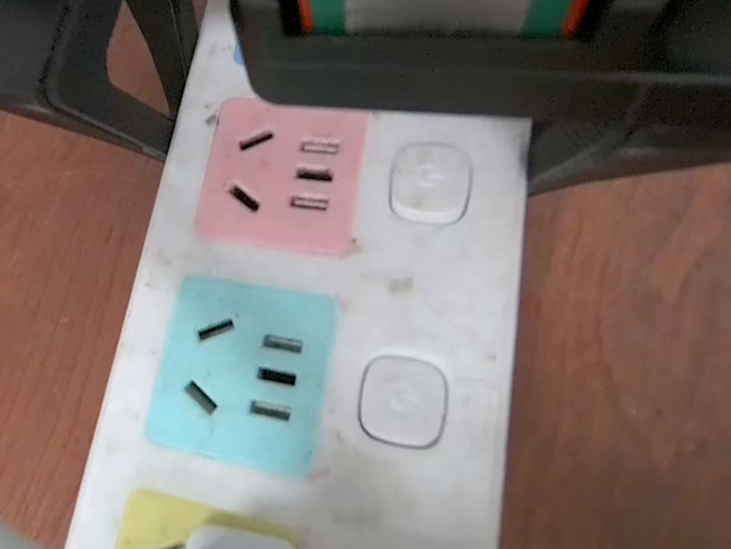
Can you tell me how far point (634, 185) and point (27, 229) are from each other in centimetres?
15.8

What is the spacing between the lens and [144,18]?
13.2 centimetres

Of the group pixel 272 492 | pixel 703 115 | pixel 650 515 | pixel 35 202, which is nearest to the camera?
pixel 703 115

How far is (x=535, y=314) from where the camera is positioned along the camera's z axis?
0.152 m

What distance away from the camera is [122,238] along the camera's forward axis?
0.156 metres

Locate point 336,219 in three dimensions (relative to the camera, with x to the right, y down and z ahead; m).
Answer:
(-0.007, -0.010, 0.125)

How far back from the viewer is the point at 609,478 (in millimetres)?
141

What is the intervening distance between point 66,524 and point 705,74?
0.143 meters

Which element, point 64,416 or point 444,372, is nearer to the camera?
point 444,372

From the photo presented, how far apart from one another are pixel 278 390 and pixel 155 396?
24 millimetres

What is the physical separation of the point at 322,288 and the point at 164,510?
0.163 feet

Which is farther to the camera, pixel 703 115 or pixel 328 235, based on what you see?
pixel 328 235

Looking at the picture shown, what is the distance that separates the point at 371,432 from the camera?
112mm

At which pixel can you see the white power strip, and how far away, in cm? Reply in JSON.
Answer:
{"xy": [415, 319], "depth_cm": 11.9}

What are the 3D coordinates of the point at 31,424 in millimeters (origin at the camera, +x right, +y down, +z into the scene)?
(-85, 36, 138)

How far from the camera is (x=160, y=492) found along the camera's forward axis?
0.351 feet

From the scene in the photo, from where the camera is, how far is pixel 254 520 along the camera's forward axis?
0.106 meters

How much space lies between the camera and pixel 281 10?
77 mm
